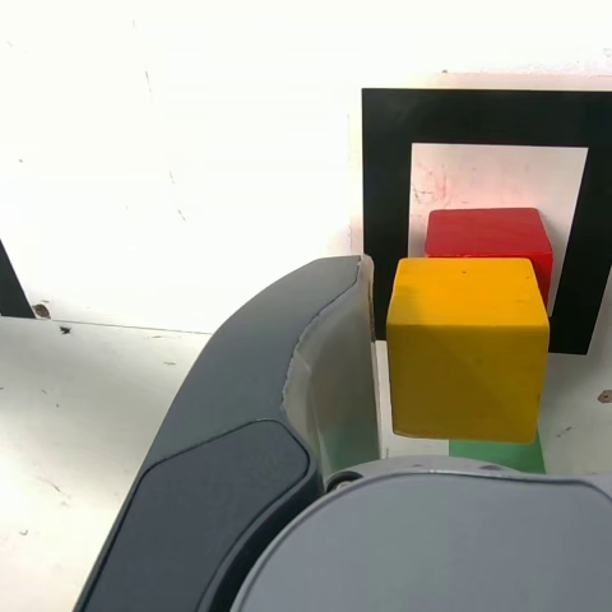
Query: What is the distance between the matte yellow cube at (467, 321) and the red cube at (471, 232), measured point to point in centimetres? Answer in a sentence.
Result: The matte yellow cube at (467, 321) and the red cube at (471, 232) sit about 5.5 cm from each other.
Query: To pick up the matte yellow cube at (467, 321), how wide is it across in centimetres? Answer in a sentence.
Result: The estimated width of the matte yellow cube at (467, 321) is 4.0 cm.
Query: Can you tell how far the matte yellow cube at (467, 321) is from the camera in centimetres? Answer in a sentence.
Result: In camera coordinates, the matte yellow cube at (467, 321) has a depth of 12.5 cm.
